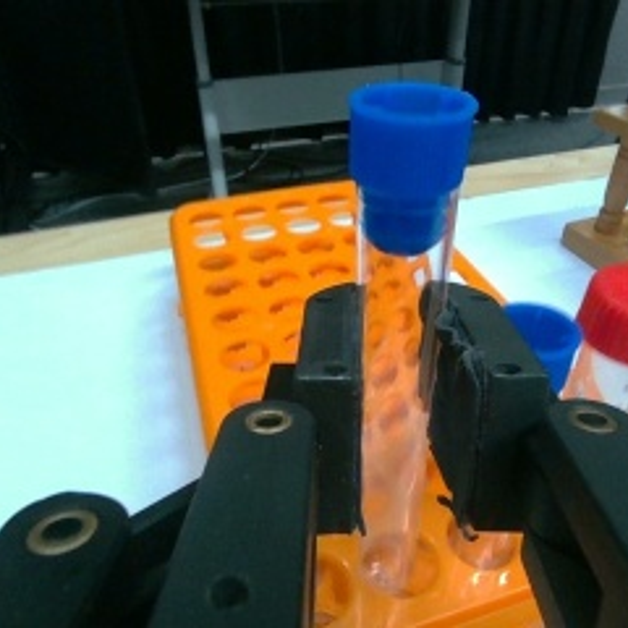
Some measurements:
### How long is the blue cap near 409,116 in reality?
I make the blue cap near 409,116 about 19 mm.

